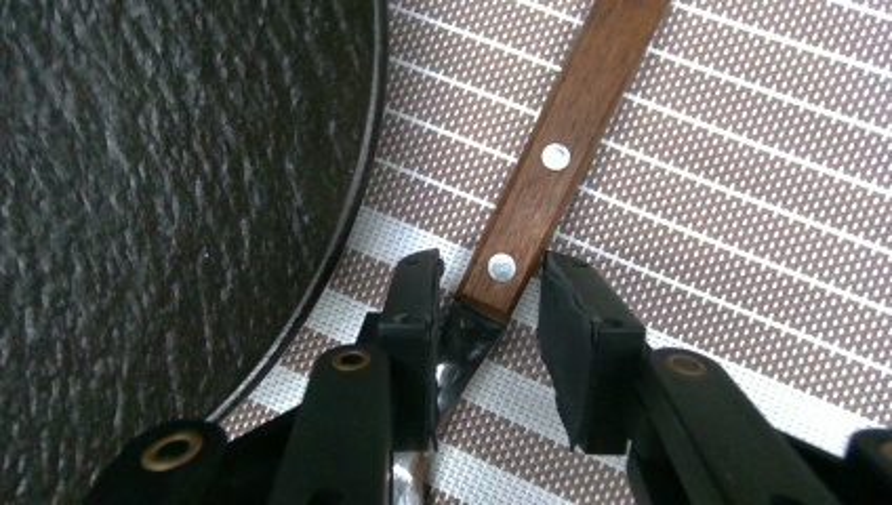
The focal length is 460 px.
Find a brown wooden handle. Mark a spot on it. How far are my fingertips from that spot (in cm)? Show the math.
Where the fingertips would meet: at (481, 279), depth: about 11.2 cm
Brown wooden handle: at (604, 57), depth: about 9.0 cm
Forward = object depth - fingertip depth = 9.0 - 11.2 = -2.2 cm
Right of the fingertips: about 2.3 cm
Down from the fingertips: about -4.5 cm
Straight-line distance = sqrt(forward^2 + right^2 + down^2) = sqrt((-2.2)^2 + 2.3^2 + (-4.5)^2) = 5.5 cm
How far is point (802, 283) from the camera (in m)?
0.108
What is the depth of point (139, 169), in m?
0.114
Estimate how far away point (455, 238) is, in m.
0.116
